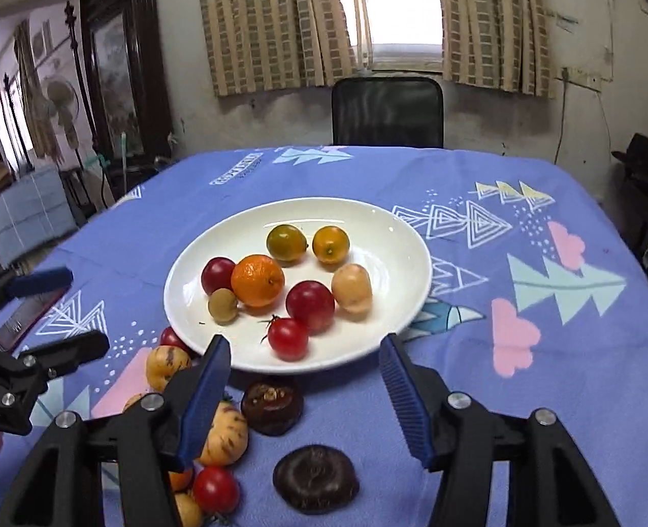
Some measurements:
Distance of the glossy round plate at (390, 255) from the lens? Tell me briefly.
Answer: Its depth is about 318 mm.
If I'm looking through this camera, how far away is the surface at (396, 201)? Tell me briefly.
Answer: I'd estimate 442 mm.
Judging by depth only, is the surface at (245, 22) nearer to the viewer than the surface at (461, 359)?
Answer: No.
Estimate the distance from the camera to the surface at (130, 89). Tell me briefly.
Answer: Roughly 1254 mm.
the depth at the surface at (501, 336)? Tell me briefly.
Answer: Roughly 230 mm from the viewpoint.
In the actual world, the glossy round plate at (390, 255) is how far from the surface at (130, 89)? Tell me briefly.
Answer: The distance is about 1725 mm.
How far from the camera would you say the surface at (255, 22) is? Tell me briefly.
Answer: About 1069 mm from the camera.
Find the distance between the surface at (163, 139) and the camera. Tell me briefly.
Answer: 1445 mm.
